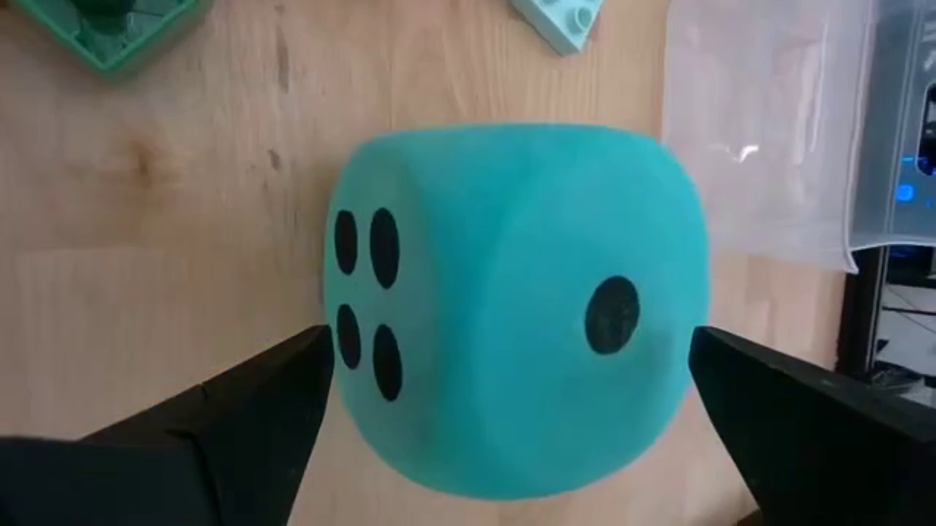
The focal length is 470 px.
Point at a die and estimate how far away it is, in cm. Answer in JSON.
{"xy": [512, 298], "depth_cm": 8.5}
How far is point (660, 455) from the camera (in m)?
0.299
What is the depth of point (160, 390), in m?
0.131
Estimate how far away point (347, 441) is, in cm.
16.8
